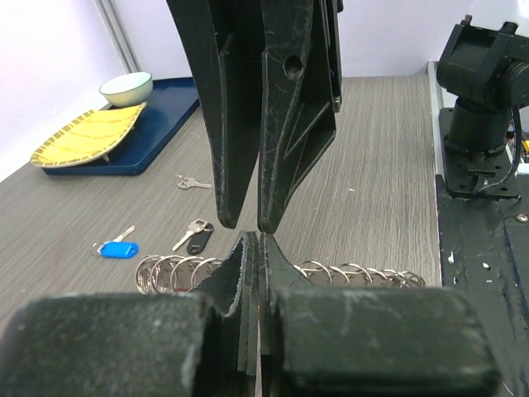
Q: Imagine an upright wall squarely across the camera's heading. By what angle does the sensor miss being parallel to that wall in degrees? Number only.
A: 40
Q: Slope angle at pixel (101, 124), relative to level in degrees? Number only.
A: 4
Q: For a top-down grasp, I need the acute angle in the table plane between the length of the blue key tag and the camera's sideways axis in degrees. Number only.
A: 6
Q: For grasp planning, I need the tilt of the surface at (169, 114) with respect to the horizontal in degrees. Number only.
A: 1
